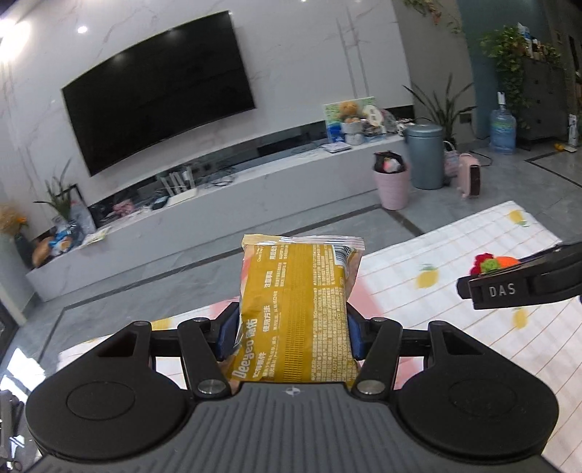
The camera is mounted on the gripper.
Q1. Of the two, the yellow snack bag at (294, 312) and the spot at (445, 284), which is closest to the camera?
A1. the yellow snack bag at (294, 312)

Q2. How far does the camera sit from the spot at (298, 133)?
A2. approx. 1.71 m

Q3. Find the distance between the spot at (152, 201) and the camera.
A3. approx. 1.64 m

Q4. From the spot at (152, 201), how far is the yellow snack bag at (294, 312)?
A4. approx. 1.81 m

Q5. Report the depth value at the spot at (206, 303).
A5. approx. 1.16 m

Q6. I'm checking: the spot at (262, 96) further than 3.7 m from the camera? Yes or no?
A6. no

